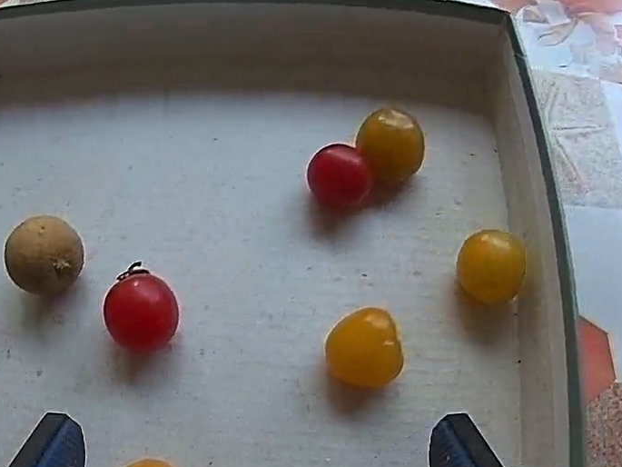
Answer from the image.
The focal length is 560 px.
Suppose the yellow cherry tomato at (364, 350) is dragged straight away from the brown round fruit at (41, 252). Which way does it move in the camera's view, left or right?
right

If the photo is revealed on screen with an upward wipe, which of the brown round fruit at (41, 252) or the yellow cherry tomato at (364, 350) shows up first?
the yellow cherry tomato

Reading the scene left to right like a line of text, which comes first, the yellow cherry tomato at (364, 350) or the brown round fruit at (41, 252)?
the brown round fruit

